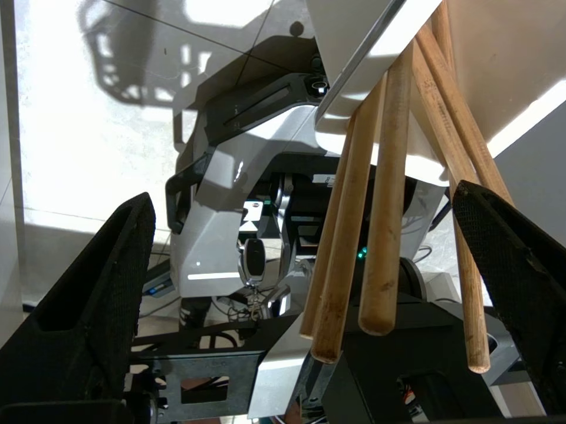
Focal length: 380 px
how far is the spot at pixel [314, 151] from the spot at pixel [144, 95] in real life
Roughly 37.9 centimeters.

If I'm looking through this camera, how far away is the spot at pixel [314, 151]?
Roughly 58.4 centimeters.

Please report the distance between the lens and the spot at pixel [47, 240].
Maybe 104.7 centimeters.

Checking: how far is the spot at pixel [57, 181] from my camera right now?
Looks like 88.4 centimeters.

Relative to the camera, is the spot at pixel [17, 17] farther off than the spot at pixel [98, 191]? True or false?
false

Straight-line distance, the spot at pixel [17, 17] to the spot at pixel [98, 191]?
roughly 41.9 centimeters

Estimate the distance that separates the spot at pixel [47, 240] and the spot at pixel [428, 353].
It's about 102.8 centimeters.

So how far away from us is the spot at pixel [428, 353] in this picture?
Approximately 44.0 centimeters.

